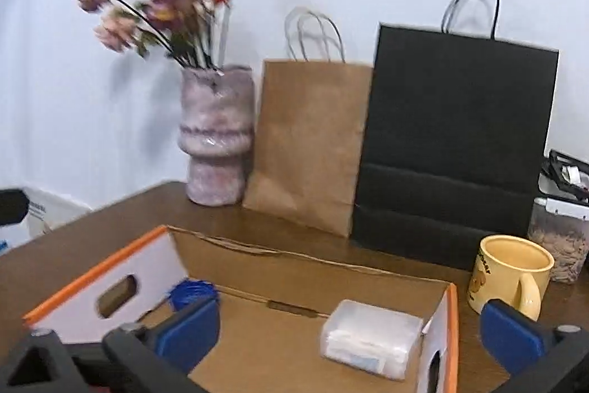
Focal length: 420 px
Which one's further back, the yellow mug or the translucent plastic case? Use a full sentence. Of the yellow mug and the translucent plastic case, the more remote from the camera is the yellow mug.
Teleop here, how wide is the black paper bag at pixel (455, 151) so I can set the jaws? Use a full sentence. In reality, the black paper bag at pixel (455, 151) is 9.9 in wide.
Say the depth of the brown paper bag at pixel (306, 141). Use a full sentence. The distance between the lens and the brown paper bag at pixel (306, 141) is 25.9 in.
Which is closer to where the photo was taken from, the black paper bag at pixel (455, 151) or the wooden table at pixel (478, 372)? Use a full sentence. Of the black paper bag at pixel (455, 151) and the wooden table, nearest the camera position is the wooden table.
